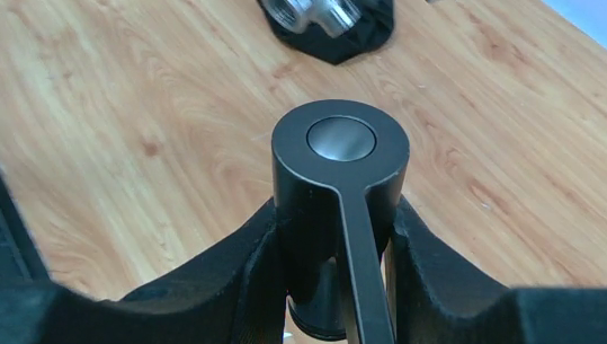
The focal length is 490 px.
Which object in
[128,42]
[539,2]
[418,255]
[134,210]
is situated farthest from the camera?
[539,2]

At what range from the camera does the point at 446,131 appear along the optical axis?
521 mm

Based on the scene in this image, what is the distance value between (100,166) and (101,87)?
9.9 cm

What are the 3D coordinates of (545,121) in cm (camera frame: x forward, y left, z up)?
(54.3, -28.8, 6.0)

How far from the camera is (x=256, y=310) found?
0.336 feet

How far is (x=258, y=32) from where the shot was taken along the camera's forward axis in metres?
0.582

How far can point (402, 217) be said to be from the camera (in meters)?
0.119

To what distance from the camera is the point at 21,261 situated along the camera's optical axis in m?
0.414

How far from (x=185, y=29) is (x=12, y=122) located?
0.656 ft

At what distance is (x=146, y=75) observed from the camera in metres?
0.531

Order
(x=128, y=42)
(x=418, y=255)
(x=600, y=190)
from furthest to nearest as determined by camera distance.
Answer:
(x=128, y=42) → (x=600, y=190) → (x=418, y=255)

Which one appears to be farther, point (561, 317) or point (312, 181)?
point (312, 181)

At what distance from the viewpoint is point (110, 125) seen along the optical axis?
0.492m

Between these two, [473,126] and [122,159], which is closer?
[122,159]

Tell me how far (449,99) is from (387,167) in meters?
0.480

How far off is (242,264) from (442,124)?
1.536 ft

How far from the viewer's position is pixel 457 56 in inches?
23.25

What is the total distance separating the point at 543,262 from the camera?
0.443m

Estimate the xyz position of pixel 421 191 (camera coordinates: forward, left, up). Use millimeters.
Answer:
(477, -119, -19)

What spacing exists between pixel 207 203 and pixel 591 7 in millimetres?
590

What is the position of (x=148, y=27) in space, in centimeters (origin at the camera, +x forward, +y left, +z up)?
(57.0, 17.6, 16.6)
